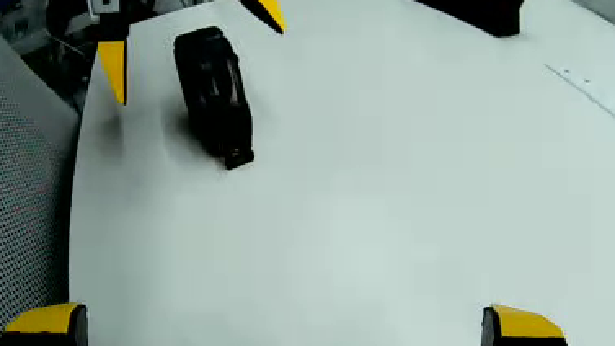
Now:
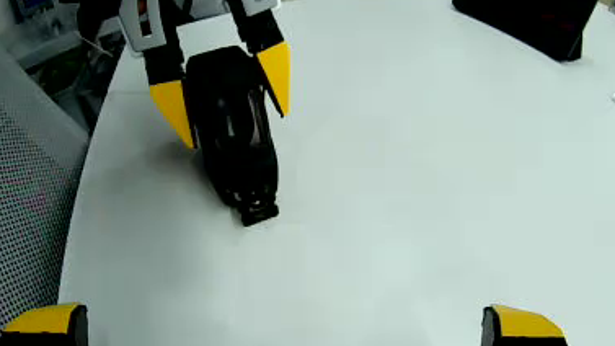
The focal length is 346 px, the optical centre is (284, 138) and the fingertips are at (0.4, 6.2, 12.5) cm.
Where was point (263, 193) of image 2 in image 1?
[242, 149]
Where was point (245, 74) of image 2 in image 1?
[223, 46]
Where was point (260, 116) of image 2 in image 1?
[237, 81]
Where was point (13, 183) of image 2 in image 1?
[14, 165]
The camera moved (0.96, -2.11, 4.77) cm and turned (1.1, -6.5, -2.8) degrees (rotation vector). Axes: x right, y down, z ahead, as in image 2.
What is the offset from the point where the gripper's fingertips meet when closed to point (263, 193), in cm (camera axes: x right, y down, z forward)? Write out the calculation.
Same point in image 1: (242, 149)
Lens distortion: small
Without the rotation = (242, 149) rotated by (-1.1, 6.5, 2.8) degrees = (281, 154)
Parallax in y = 154 - 193 = -39 px
Pixels from centre = 154 - 138 = 16 px
Depth = (focal length · move down - pixels from centre · move ahead) / parallax = (346 · (-2.11) - 16 · 4.77) / (-39) = (-730.06 - 76.32) / (-39) = -806.38 / (-39) = 20.7 cm
Right of the camera = (x - centre x) · depth / focal length = (263 - 284) · 20.7 / 346 = -1.3 cm
Down from the camera = (y - centre y) · depth / focal length = (193 - 138) · 20.7 / 346 = 3.3 cm
Offset = (right, down, depth) - fingertips = (-1.3, 3.3, 20.7) - (0.4, 6.2, 12.5) = (-1.7, -2.9, 8.2) cm
Between the fingers? no
